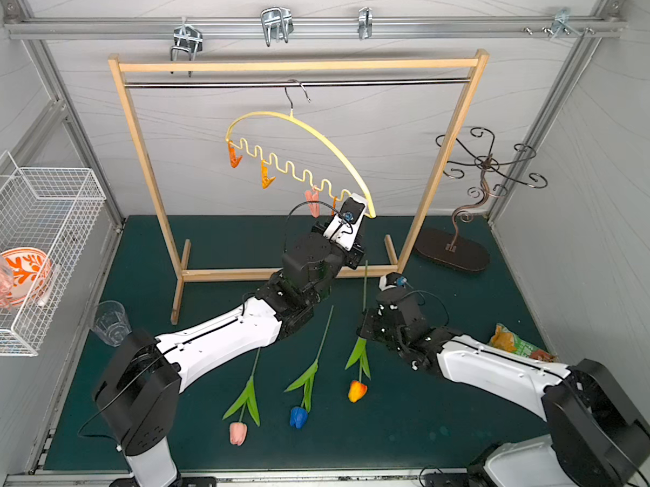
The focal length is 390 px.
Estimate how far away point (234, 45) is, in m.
0.876
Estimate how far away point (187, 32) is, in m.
0.800
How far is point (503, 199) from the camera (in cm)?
120.4
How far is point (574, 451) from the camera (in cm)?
44.8
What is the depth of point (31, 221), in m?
0.787
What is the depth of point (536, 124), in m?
1.023
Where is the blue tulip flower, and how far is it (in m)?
(299, 415), 0.826 m
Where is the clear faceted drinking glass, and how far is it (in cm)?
(112, 326), 98.4 cm
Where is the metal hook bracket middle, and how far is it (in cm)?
(277, 21), 78.3 cm
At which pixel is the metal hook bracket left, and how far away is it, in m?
(188, 38), 0.805 m
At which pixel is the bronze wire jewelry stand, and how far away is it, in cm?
(496, 173), 89.9 cm
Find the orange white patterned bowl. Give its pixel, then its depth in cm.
(31, 268), 69.0 cm
